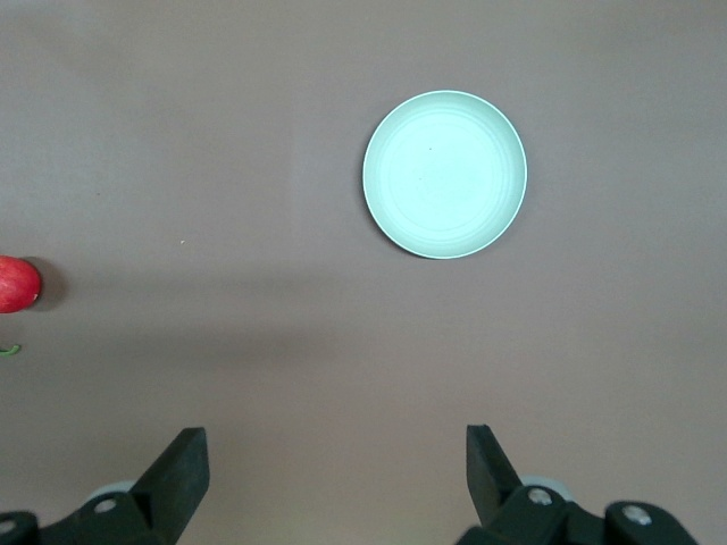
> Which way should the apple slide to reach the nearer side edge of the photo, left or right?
left
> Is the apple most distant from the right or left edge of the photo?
right
